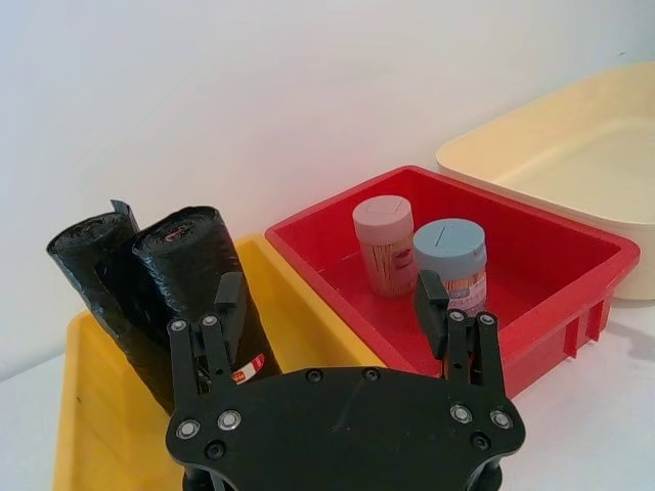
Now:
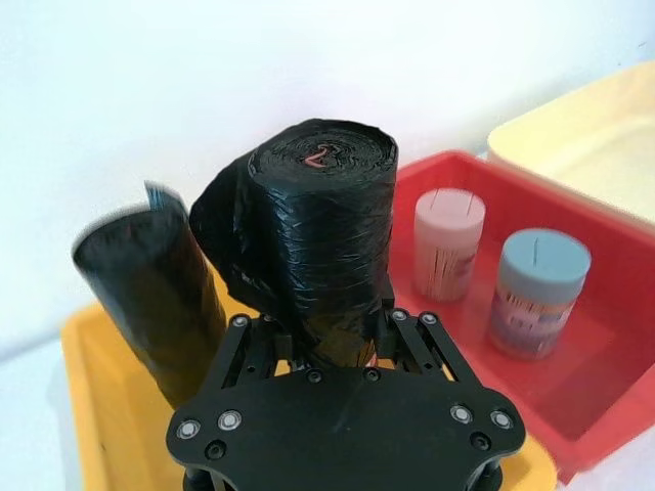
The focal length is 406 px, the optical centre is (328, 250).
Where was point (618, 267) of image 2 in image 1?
[540, 249]
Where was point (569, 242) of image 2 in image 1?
[472, 226]
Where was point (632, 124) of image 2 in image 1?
[606, 128]
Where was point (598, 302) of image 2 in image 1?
[534, 286]
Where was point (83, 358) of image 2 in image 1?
[78, 343]
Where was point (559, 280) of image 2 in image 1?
[453, 256]
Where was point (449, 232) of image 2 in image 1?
[377, 229]
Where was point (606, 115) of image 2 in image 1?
[574, 122]
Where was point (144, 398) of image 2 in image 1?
[135, 384]
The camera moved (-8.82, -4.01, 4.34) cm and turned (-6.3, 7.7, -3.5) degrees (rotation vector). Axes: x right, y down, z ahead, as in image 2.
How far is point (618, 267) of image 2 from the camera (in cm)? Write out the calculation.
Match in image 1: (540, 249)
Lens distortion: small
Corrected for the turn = (540, 249) rotated by (6.3, -7.7, 3.5) degrees = (477, 216)
Shift in x = 477 - 618 = -141 px
Pixels from centre = 477 - 328 = 149 px
Depth = (focal length * move right - pixels from centre * move ahead) / shift = (406 * (-8.82) - 149 * 4.34) / (-141) = (-3580.92 - 646.66) / (-141) = -4227.58 / (-141) = 30.0 cm
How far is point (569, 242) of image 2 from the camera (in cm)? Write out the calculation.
Match in image 1: (472, 226)
Lens distortion: small
Corrected for the turn = (472, 226) rotated by (6.3, -7.7, 3.5) degrees = (417, 189)
Shift in x = 417 - 569 = -152 px
Pixels from centre = 417 - 328 = 89 px
Depth = (focal length * move right - pixels from centre * move ahead) / shift = (406 * (-8.82) - 89 * 4.34) / (-152) = (-3580.92 - 386.26) / (-152) = -3967.18 / (-152) = 26.1 cm
